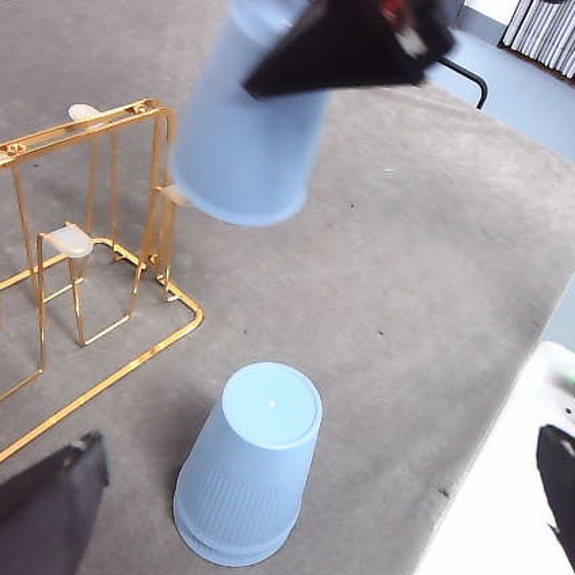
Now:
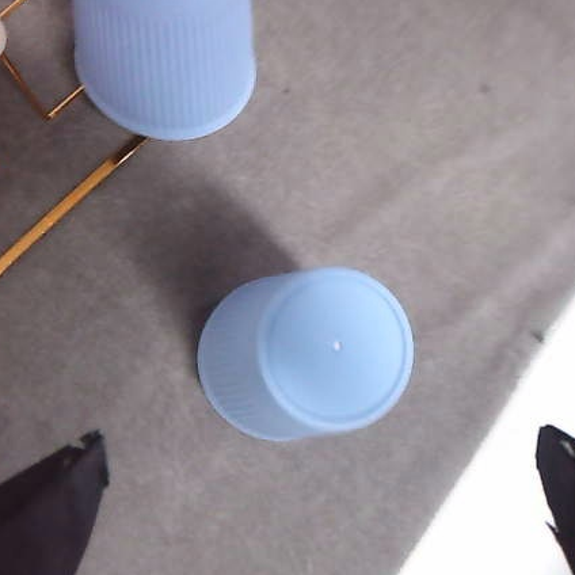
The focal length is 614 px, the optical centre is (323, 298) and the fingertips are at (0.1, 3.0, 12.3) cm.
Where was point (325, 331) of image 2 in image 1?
[264, 395]
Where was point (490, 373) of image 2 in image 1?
[409, 520]
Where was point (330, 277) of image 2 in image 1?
[266, 369]
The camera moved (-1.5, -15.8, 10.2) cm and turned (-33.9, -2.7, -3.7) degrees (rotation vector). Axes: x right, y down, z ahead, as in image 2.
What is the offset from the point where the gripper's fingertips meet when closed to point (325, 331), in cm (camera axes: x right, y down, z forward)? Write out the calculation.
Match in image 1: (264, 395)
Lens distortion: small
Corrected for the turn = (264, 395) rotated by (33.9, 2.7, 3.7) degrees = (296, 10)
Shift in y = 10 - 331 = -321 px
Pixels from centre = 10 - 298 = -288 px
Depth = (focal length * move down - pixels from centre * move ahead) / shift = (614 * (-15.8) - (-288) * 10.2) / (-321) = (-9701.2 - (-2937.6)) / (-321) = -6763.6 / (-321) = 21.1 cm
Right of the camera = (x - centre x) * depth / focal length = (325 - 323) * 21.1 / 614 = 0.1 cm
Down from the camera = (y - centre y) * depth / focal length = (331 - 298) * 21.1 / 614 = 1.1 cm
Offset = (right, down, depth) - fingertips = (0.1, 1.1, 21.1) - (0.1, 3.0, 12.3) = (0.0, -1.9, 8.8) cm
Between the fingers? no
